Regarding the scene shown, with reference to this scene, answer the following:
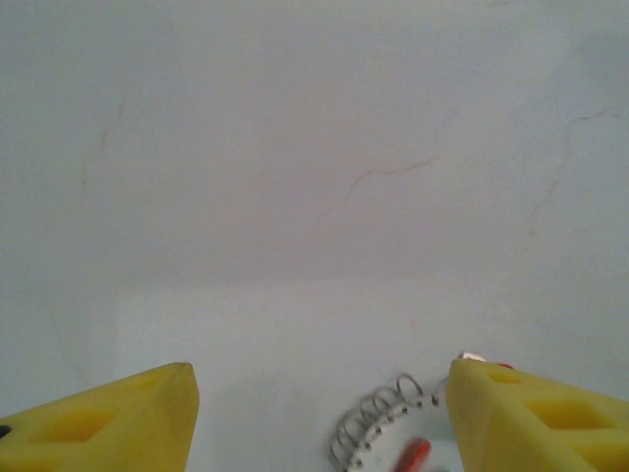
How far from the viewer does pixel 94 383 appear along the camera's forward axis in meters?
0.245

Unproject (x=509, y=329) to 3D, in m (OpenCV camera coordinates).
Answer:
(0.153, 0.074, 0.301)

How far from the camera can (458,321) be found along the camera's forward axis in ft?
0.975

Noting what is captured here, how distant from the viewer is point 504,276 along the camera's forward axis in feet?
1.041

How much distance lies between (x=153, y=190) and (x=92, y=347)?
4.74 inches

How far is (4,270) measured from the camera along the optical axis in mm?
261

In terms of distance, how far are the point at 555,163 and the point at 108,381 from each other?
41.9cm

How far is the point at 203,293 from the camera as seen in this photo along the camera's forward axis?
0.276m

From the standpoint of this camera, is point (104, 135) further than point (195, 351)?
Yes

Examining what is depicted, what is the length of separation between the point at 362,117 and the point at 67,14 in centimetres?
28.5

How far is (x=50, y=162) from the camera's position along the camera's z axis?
0.966ft

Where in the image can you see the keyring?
(381, 425)

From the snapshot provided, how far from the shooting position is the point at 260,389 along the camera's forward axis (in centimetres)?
25.9

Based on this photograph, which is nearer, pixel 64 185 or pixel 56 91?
pixel 64 185

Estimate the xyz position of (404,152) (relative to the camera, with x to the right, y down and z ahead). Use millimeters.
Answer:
(81, -74, 348)

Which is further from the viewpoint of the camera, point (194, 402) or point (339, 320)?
point (339, 320)

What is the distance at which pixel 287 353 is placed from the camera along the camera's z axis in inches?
10.62
